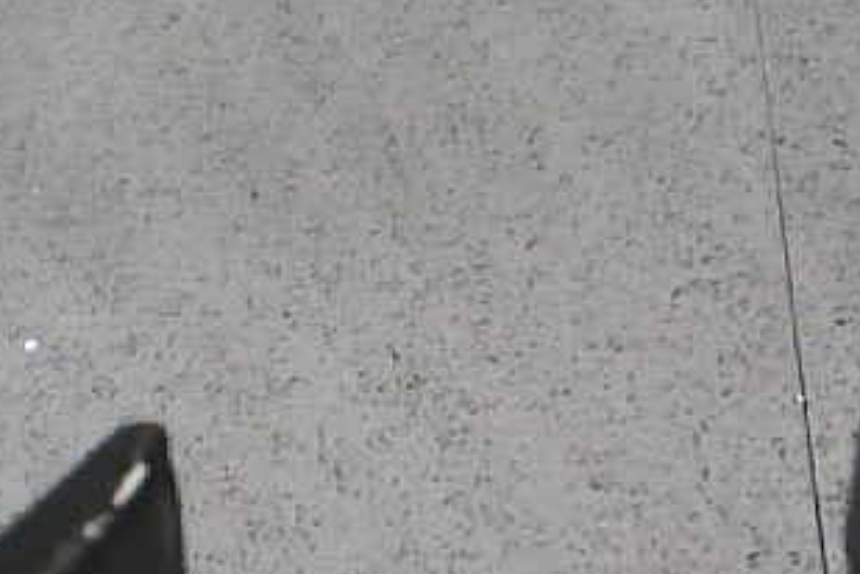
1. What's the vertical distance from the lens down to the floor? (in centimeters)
around 33.0 centimetres
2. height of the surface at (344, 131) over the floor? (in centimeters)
around 0.0 centimetres
